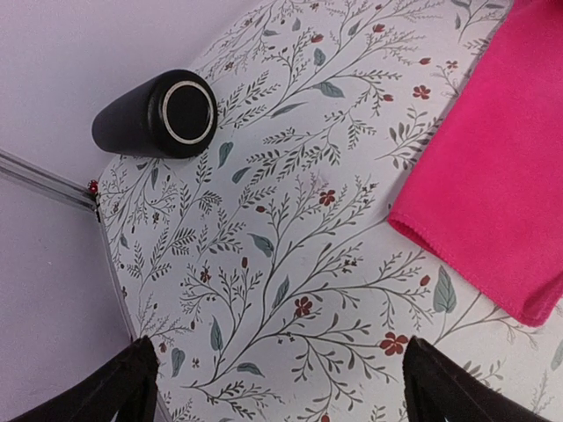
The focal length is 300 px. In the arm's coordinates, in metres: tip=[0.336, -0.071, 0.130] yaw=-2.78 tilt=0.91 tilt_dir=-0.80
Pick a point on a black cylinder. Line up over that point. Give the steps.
Black cylinder: pixel (164, 119)
Where the gripper would land: (359, 334)
Error right in the picture: about -0.152 m
Error up in the picture: about 0.192 m
Picture right, in the arm's axes = (cos(yaw), sin(yaw)) = (cos(-2.78), sin(-2.78)) = (-0.935, -0.354)
Picture up, in the arm's axes = (-sin(yaw), cos(yaw)) = (0.354, -0.935)
Move = error right * picture right + error up * picture up = -0.152 * (-0.935, -0.354) + 0.192 * (0.354, -0.935) = (0.210, -0.126) m
Target = tip + move = (0.336, -0.071) + (0.210, -0.126) = (0.546, -0.197) m
Length of the move = sqrt(0.210^2 + (-0.126)^2) = 0.245 m
Already lined up (within 0.02 m)? 0.245 >= 0.02, so no
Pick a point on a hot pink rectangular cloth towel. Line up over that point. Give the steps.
Hot pink rectangular cloth towel: pixel (479, 202)
Where the gripper would land: (359, 334)
Error right in the picture: about 0.099 m
Error up in the picture: about 0.082 m
Picture right, in the arm's axes = (cos(yaw), sin(yaw)) = (cos(-2.78), sin(-2.78)) = (-0.935, -0.354)
Picture up, in the arm's axes = (-sin(yaw), cos(yaw)) = (0.354, -0.935)
Move = error right * picture right + error up * picture up = 0.099 * (-0.935, -0.354) + 0.082 * (0.354, -0.935) = (-0.064, -0.112) m
Target = tip + move = (0.336, -0.071) + (-0.064, -0.112) = (0.272, -0.183) m
Length of the move = sqrt((-0.064)^2 + (-0.112)^2) = 0.129 m
Already lined up (within 0.02 m)? 0.129 >= 0.02, so no
